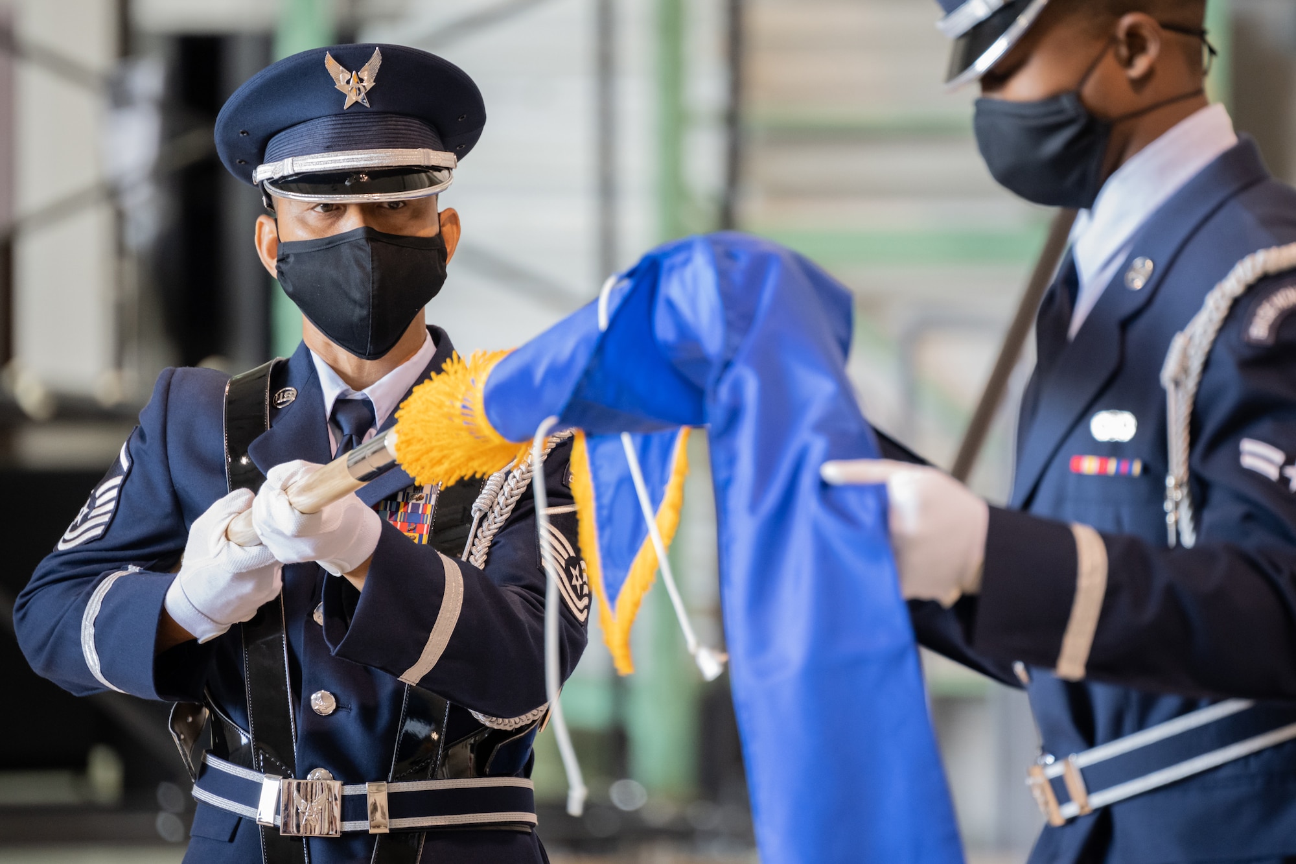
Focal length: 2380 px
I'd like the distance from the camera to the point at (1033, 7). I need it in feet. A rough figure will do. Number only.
7
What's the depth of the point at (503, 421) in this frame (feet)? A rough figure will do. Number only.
7
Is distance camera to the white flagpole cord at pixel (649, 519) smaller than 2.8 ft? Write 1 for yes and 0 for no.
0
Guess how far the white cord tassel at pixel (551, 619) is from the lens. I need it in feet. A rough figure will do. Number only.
6
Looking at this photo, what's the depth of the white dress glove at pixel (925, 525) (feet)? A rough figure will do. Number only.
6
